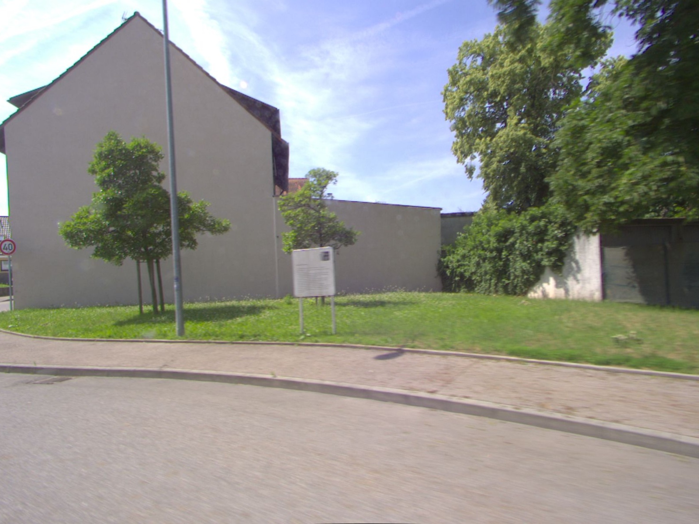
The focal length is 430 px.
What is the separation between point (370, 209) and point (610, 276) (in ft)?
34.7

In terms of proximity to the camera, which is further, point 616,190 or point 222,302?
point 222,302

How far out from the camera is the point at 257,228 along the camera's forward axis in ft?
61.2

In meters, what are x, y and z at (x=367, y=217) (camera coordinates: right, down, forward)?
(0.84, -1.96, 19.71)

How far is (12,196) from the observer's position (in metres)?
17.4

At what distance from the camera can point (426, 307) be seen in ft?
38.1

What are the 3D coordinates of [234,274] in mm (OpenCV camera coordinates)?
(-4880, 492, 18477)

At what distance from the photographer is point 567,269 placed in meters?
13.2

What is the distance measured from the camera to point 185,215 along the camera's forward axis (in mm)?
12436

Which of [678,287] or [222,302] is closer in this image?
[678,287]

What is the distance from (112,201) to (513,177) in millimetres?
21199

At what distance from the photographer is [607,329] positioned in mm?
6990

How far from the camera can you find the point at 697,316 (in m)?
8.08

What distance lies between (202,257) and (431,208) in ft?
35.2

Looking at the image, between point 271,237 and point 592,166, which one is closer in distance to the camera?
point 592,166

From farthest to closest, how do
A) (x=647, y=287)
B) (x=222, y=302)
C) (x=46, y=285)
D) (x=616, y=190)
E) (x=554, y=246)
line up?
(x=46, y=285)
(x=222, y=302)
(x=554, y=246)
(x=647, y=287)
(x=616, y=190)

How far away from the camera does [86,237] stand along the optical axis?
11430 millimetres

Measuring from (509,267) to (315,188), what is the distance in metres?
7.74

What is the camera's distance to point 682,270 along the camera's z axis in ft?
31.8

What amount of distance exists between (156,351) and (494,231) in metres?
12.0

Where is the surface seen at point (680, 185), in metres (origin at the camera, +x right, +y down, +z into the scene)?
(6.01, -1.34, 7.60)

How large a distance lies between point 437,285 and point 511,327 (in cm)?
1318

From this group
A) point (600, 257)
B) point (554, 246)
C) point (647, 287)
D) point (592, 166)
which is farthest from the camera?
point (554, 246)
